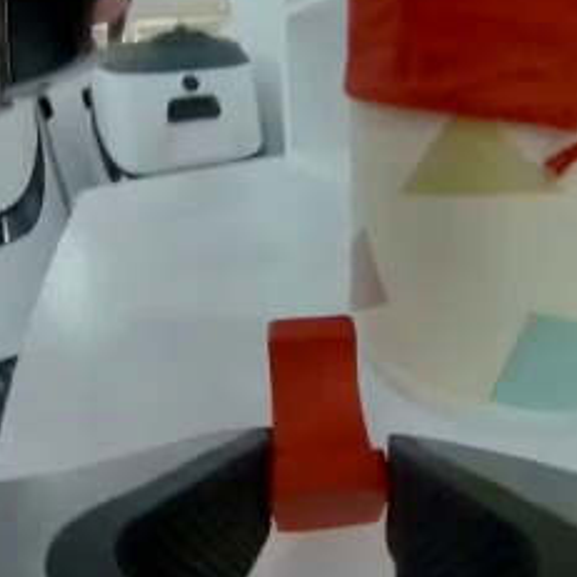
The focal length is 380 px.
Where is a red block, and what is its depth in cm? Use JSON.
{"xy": [323, 425], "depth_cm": 10.6}
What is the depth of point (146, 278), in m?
0.276
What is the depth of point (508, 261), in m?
0.120
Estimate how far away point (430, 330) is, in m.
0.146
